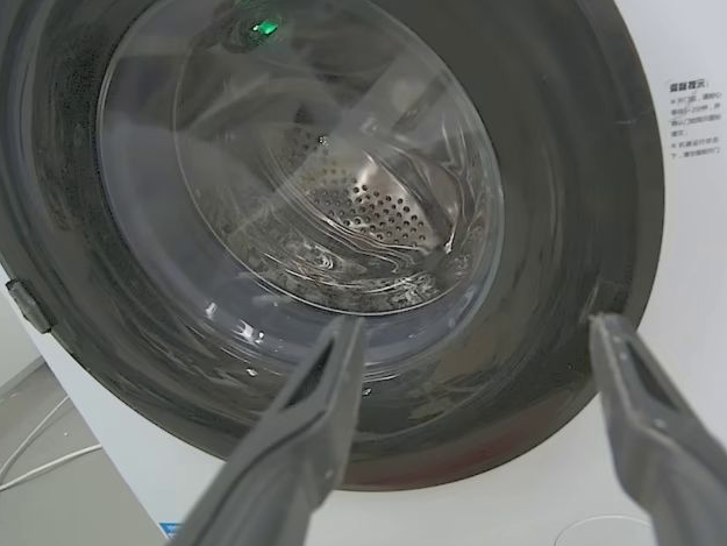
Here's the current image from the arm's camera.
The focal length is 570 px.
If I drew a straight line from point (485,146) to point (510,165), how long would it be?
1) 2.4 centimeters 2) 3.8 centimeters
1

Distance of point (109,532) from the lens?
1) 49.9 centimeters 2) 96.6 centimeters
2

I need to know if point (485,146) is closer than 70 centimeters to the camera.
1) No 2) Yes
2

